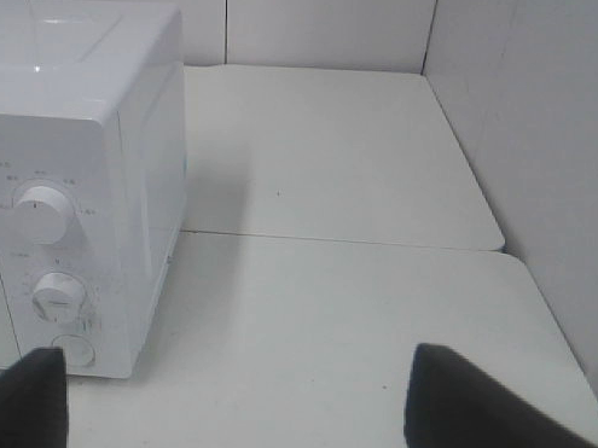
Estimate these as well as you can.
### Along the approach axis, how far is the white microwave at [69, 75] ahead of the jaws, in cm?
35.0 cm.

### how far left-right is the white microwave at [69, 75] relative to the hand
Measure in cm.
11.4 cm to the left.

